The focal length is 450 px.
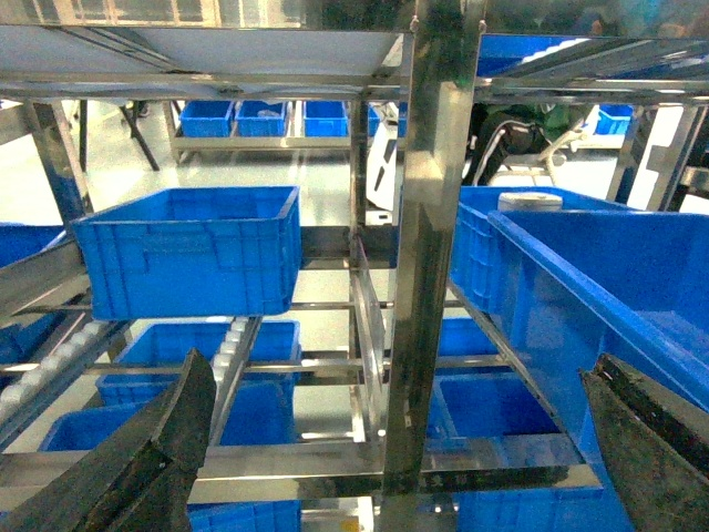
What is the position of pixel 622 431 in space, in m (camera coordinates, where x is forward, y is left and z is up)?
(0.086, -0.049, -0.030)

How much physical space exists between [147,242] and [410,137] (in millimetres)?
532

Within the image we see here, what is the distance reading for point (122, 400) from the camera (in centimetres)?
96.4

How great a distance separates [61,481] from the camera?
0.227 feet

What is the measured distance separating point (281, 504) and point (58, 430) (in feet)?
1.459

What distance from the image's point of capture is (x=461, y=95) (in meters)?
0.263

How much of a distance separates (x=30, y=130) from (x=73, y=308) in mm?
368

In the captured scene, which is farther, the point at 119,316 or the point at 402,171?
the point at 119,316

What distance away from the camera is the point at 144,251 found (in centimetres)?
68.0

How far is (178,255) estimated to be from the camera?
27.07 inches

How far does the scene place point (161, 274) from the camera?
69.7 centimetres

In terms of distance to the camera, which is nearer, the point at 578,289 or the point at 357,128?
the point at 578,289

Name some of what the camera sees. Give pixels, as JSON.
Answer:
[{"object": "steel post", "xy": [427, 255]}]

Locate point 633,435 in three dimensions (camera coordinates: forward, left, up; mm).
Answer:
(82, -49, -29)

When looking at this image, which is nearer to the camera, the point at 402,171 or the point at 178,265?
the point at 402,171

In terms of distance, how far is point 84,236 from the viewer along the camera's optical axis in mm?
660

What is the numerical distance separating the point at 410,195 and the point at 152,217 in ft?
2.605

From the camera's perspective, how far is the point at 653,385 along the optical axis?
90 millimetres
